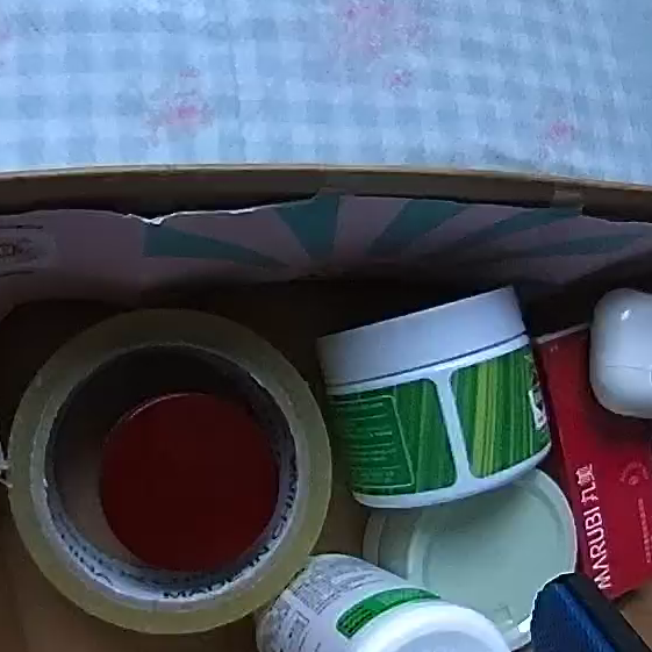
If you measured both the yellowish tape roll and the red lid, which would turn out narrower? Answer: the red lid
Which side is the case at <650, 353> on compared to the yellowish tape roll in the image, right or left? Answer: right
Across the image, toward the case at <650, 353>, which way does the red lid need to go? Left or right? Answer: right
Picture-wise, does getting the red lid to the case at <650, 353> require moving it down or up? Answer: up
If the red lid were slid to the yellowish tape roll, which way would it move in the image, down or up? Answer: up
